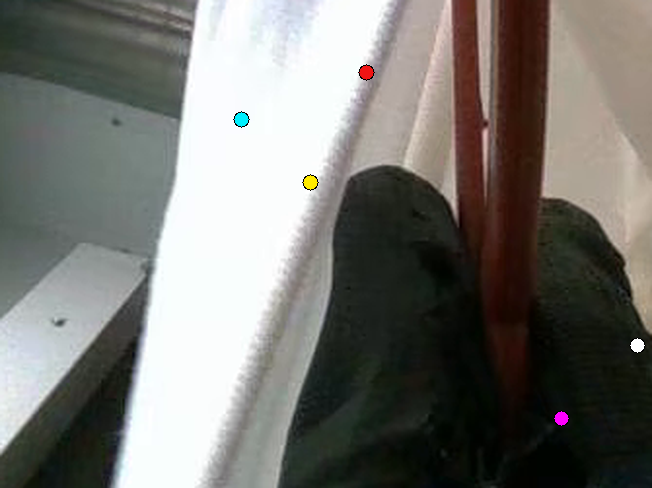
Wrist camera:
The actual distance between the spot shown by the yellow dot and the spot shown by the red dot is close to 1 cm.
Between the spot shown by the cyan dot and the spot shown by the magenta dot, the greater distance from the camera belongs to the spot shown by the cyan dot.
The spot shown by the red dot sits 7 cm from the camera.
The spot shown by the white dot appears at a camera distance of 6 cm.
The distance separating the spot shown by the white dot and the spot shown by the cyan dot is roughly 5 cm.
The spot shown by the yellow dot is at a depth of 7 cm.
